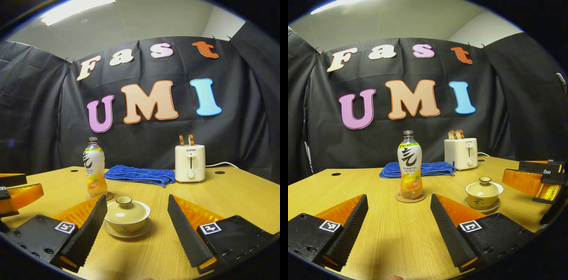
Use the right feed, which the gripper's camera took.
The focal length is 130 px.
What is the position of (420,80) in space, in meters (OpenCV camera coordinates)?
(-0.032, -0.475, 0.798)

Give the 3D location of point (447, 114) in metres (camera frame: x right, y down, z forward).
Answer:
(0.144, -0.204, 0.855)

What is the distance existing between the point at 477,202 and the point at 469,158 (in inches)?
14.39

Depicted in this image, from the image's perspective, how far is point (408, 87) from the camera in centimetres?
77.7

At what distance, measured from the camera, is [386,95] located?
748 millimetres

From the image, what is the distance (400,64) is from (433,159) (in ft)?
2.696

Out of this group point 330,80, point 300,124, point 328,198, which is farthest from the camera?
point 330,80

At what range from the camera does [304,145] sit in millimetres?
502

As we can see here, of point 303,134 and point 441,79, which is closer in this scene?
point 303,134

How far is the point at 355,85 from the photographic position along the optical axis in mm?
706

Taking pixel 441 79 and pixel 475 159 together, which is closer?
pixel 475 159

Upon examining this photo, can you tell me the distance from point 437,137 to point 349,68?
36.57 inches

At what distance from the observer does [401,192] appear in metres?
0.311

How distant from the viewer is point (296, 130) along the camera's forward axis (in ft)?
1.477

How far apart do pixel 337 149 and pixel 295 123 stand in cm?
37.6

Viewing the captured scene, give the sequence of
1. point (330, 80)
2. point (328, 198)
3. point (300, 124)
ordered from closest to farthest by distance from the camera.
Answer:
point (328, 198) < point (300, 124) < point (330, 80)

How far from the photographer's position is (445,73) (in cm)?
85.9

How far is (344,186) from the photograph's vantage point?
0.363 metres

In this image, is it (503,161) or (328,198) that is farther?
(503,161)

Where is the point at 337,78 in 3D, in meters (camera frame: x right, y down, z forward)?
(-0.665, -0.563, 0.663)

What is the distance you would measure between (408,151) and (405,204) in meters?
0.160

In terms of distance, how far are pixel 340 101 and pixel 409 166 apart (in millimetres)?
777

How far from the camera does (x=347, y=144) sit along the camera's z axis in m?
0.685
